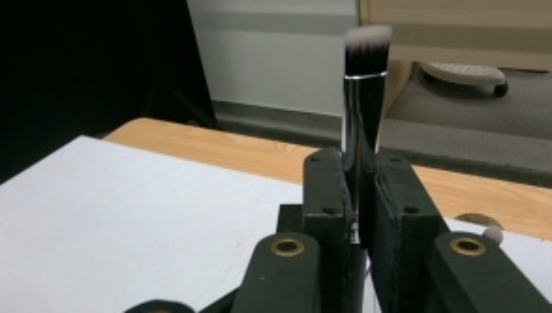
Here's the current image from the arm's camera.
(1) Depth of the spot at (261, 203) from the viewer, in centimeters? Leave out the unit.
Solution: 43
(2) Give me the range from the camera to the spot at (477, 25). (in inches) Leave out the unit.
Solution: 48
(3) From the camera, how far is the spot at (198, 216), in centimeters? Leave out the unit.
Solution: 43
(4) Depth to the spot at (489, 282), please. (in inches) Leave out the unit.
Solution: 2
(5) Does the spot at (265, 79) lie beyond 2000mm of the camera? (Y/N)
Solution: N
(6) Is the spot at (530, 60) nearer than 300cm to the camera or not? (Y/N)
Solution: Y
